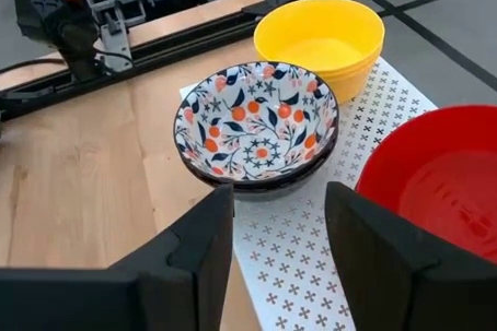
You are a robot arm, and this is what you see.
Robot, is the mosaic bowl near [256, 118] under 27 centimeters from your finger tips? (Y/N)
Y

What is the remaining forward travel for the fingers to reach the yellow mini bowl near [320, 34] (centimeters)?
About 29.1 centimeters, forward only.

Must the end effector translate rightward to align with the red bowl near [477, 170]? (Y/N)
Y

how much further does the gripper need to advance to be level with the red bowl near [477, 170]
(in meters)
That'd be 0.106 meters.

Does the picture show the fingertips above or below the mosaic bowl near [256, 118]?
The fingertips appear below the mosaic bowl near [256, 118] in the picture.

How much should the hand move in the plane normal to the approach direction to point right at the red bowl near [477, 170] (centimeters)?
The gripper should go 13.9 centimeters right and 4.3 centimeters down.

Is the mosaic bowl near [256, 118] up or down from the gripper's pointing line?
You'd move down.

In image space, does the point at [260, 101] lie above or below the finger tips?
In the photo, the point at [260, 101] is above the finger tips.

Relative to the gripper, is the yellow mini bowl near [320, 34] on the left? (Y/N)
N

